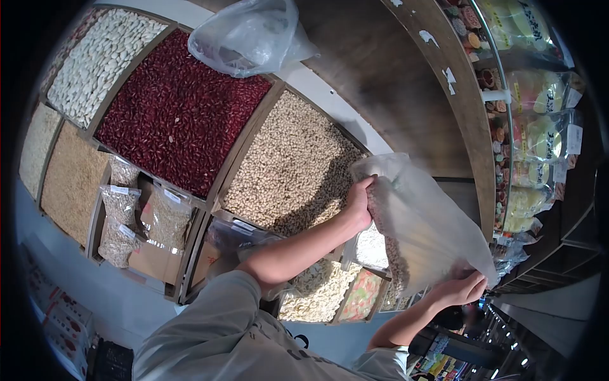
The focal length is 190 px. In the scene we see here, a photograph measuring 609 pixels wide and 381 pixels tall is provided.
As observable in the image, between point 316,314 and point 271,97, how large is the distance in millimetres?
768

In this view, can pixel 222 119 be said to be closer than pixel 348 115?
Yes

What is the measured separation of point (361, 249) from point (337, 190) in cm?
22.6

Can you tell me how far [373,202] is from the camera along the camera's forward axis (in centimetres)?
40.4

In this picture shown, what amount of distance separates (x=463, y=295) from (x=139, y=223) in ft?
2.623

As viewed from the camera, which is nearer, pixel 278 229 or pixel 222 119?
pixel 222 119

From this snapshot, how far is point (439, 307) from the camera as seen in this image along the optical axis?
0.257m

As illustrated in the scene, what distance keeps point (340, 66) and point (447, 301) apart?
592mm

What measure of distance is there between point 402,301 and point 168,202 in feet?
5.255

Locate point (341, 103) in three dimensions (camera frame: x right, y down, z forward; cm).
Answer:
(8.8, -31.3, 55.1)

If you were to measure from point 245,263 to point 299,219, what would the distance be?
169 mm

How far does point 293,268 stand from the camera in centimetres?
36.4

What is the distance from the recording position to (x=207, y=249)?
53.5 centimetres

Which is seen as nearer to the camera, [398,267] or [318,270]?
[398,267]

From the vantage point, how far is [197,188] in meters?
0.334

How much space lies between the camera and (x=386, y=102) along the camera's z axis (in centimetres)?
53.1

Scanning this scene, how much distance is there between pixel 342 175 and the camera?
0.521m

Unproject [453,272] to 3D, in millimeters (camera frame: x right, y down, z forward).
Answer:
(250, 124, 266)

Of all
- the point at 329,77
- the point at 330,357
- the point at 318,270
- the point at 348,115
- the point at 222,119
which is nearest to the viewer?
the point at 222,119

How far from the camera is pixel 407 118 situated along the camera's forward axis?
1.903ft

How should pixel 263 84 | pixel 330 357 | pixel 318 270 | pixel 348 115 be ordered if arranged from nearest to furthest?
pixel 263 84 → pixel 348 115 → pixel 318 270 → pixel 330 357

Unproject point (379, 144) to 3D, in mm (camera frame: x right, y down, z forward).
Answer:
(232, -207, 641)

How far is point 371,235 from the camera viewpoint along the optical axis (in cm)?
61.6
